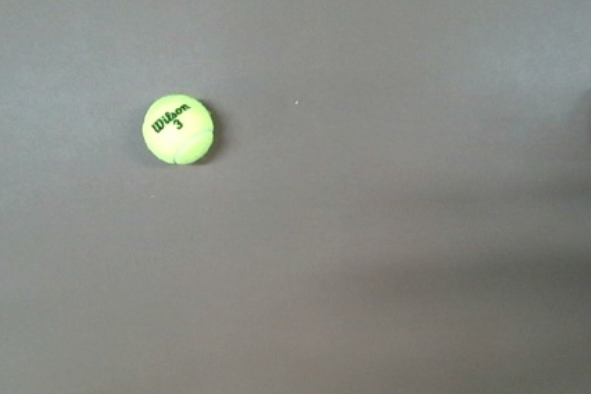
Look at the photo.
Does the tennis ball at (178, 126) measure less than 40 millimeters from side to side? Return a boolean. false
